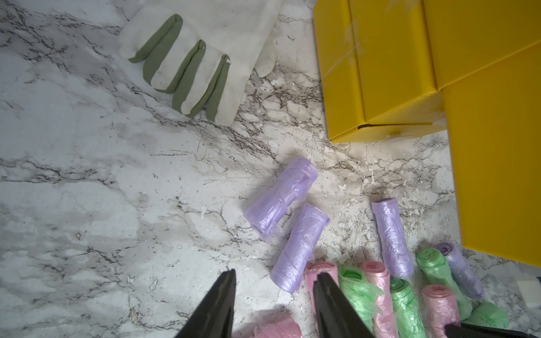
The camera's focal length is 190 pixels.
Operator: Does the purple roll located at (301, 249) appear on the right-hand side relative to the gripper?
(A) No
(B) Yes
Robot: B
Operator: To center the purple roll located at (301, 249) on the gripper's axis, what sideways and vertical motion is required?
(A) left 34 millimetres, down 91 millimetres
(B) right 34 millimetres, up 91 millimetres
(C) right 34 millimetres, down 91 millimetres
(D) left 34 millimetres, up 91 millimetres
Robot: C
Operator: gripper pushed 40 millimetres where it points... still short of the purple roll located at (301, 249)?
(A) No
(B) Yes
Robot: B
